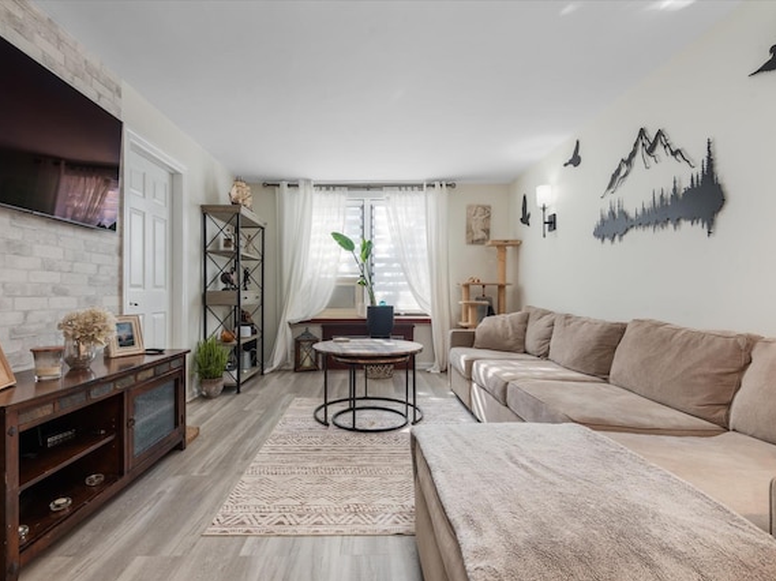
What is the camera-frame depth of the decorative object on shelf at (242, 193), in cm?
426.6
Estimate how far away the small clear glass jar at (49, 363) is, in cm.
176.2
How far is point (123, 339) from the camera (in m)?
2.434
